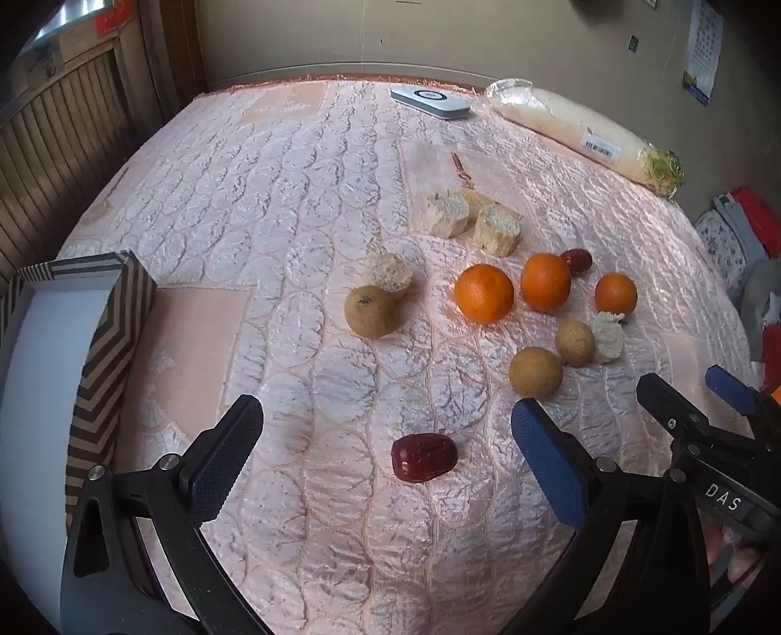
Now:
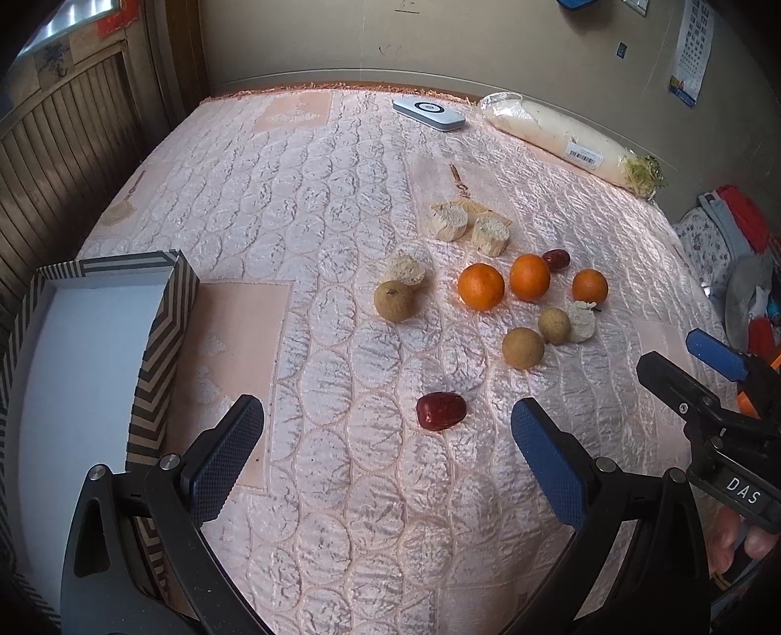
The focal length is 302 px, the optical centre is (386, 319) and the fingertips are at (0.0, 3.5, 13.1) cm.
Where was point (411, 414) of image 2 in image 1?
[385, 459]
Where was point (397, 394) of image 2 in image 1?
[369, 432]
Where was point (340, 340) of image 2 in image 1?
[301, 360]
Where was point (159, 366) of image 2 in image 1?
[103, 383]
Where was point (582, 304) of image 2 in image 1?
[608, 316]
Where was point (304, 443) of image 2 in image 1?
[253, 485]
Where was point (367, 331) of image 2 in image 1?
[335, 349]
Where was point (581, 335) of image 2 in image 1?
[606, 354]
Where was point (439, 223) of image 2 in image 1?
[433, 215]
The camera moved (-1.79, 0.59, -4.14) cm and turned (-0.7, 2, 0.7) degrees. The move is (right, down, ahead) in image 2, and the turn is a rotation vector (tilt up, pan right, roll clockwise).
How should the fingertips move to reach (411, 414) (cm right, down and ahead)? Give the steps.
Same point in image 1: (385, 459)
Lens distortion: too large to triangulate
Depth by eye ≈ 16.5 cm
Right of the camera ≈ 1.4 cm
Down from the camera ≈ 5.4 cm
From the fingertips = (right, down, depth) - fingertips = (1.4, 5.4, 16.5) - (0.0, 3.5, 13.1) = (1.4, 1.9, 3.4) cm
Would the fingertips close on that exact spot? no
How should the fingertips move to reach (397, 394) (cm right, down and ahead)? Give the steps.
Same point in image 1: (369, 432)
Lens distortion: small
Corrected for the turn = (369, 432) rotated by (0.7, -2, -0.7) degrees = (360, 428)
Parallax in x = 360 - 397 = -37 px
Pixels from centre = 360 - 386 = -26 px
Depth = (focal length · move right - pixels from centre · move ahead) / parallax = (302 · (-1.79) - (-26) · (-4.14)) / (-37) = (-540.58 - 107.64) / (-37) = -648.22 / (-37) = 17.5 cm
Right of the camera ≈ 0.6 cm
Down from the camera ≈ 4.5 cm
From the fingertips = (right, down, depth) - fingertips = (0.6, 4.5, 17.5) - (0.0, 3.5, 13.1) = (0.6, 1.0, 4.4) cm
Would the fingertips close on that exact spot? no
